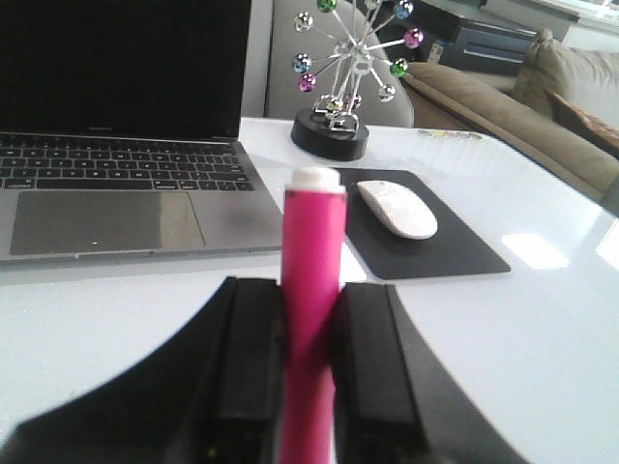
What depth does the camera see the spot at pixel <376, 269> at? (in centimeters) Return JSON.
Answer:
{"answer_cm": 43.5}
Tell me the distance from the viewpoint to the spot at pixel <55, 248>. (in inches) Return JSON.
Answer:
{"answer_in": 13.8}
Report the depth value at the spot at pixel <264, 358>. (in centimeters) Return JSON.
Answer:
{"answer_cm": 8.5}
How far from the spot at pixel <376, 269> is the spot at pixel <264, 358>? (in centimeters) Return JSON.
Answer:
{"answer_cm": 35.7}
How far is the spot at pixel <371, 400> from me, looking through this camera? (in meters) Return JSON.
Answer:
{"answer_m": 0.075}
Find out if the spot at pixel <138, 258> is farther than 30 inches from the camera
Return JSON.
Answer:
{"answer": false}
